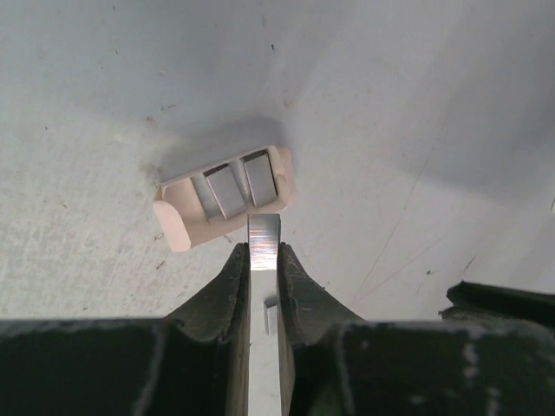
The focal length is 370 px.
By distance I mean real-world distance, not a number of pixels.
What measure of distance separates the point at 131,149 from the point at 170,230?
0.126ft

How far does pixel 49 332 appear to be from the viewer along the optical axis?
0.108 ft

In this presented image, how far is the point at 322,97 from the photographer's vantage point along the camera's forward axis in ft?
0.603

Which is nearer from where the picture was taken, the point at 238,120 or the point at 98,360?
the point at 98,360

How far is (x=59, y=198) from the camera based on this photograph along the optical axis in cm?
15.3

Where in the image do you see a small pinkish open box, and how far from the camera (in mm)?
(176, 221), 160 mm

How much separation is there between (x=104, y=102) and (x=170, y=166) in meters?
0.038

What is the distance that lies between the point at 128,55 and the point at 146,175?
50 millimetres

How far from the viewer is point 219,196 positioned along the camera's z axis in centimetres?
17.7

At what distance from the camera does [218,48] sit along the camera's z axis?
0.152m

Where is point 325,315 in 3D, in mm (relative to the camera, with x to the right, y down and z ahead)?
(10, 23, 79)

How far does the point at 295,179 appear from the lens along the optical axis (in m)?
0.201

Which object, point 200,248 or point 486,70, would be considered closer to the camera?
point 200,248

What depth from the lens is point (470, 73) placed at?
0.219 m

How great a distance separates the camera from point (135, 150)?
0.157 m

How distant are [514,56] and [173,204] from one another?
21.9 centimetres

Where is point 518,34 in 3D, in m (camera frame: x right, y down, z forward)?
(0.141, -0.102, 0.220)
